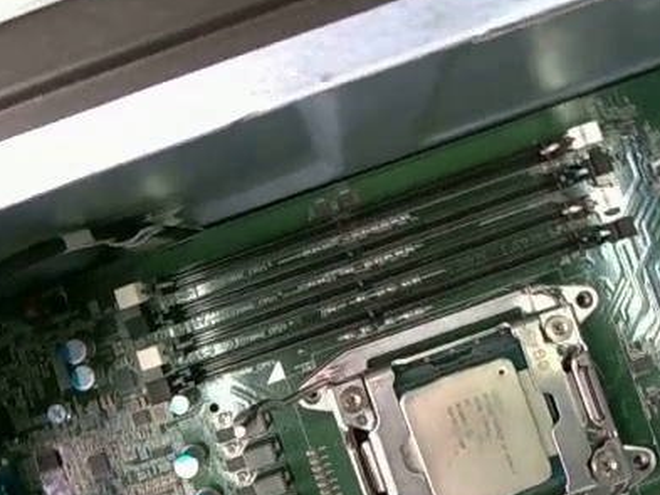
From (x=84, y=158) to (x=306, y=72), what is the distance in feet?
0.084

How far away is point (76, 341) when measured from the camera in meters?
0.214

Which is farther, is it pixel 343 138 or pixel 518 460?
pixel 518 460

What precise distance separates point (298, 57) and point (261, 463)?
16.8 centimetres

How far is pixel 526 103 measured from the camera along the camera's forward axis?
0.205 meters

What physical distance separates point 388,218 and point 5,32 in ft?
0.515

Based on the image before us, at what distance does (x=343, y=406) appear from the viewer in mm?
212

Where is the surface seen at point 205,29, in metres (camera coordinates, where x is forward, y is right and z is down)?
(0.070, -0.013, -0.023)

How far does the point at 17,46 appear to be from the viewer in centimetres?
7.0

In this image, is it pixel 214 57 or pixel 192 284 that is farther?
pixel 192 284

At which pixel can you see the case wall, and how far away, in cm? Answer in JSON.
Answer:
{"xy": [355, 59], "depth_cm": 7.1}

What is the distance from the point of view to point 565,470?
0.208m

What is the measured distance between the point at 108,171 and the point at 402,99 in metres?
0.082

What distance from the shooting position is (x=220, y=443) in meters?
0.219

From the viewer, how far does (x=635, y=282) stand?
21.6 centimetres

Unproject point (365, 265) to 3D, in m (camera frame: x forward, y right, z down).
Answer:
(0.218, 0.012, 0.006)

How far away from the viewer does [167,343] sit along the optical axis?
210 mm

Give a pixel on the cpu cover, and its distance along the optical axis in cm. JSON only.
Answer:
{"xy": [591, 405], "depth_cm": 20.9}

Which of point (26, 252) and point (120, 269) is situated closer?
point (26, 252)
